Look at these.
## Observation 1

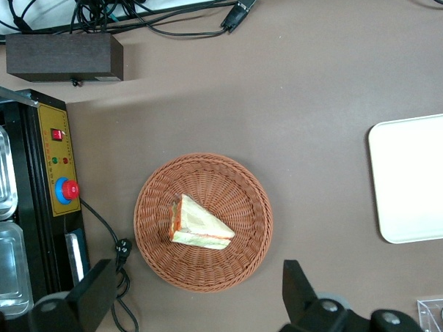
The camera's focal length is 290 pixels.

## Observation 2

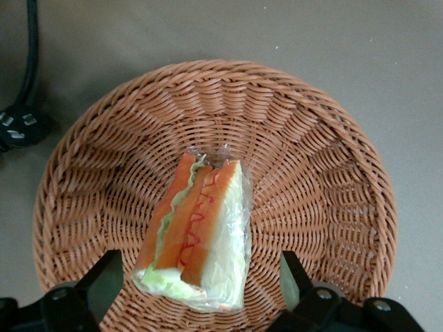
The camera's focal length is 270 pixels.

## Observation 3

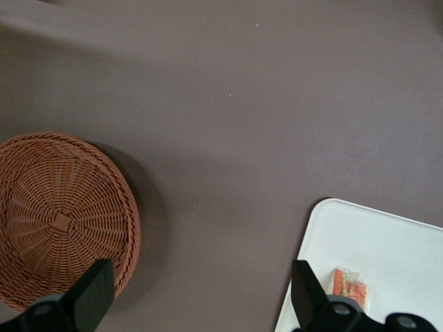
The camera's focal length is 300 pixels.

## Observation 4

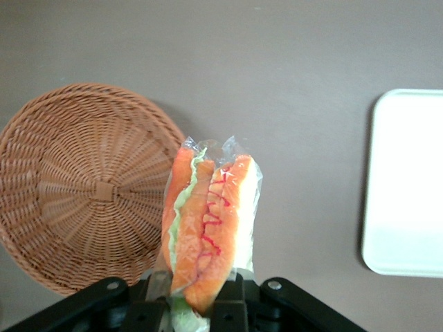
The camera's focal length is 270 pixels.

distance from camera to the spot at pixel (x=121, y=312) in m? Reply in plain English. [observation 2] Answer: Depth: 0.252 metres.
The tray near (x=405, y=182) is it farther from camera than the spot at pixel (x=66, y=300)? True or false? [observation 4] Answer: True.
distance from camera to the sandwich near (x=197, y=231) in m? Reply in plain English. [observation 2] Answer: Depth: 0.153 metres.
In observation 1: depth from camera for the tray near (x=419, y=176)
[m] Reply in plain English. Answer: 0.608 metres, roughly.
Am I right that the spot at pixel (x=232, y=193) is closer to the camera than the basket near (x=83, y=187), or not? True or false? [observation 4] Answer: True.
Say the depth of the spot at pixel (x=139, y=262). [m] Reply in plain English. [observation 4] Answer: It's 0.389 metres away.
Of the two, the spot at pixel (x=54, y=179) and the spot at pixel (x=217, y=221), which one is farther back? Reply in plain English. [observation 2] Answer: The spot at pixel (x=54, y=179) is further.
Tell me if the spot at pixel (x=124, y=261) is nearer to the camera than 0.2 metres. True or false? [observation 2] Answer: False.
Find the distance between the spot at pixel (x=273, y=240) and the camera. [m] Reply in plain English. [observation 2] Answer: 0.256 metres from the camera.
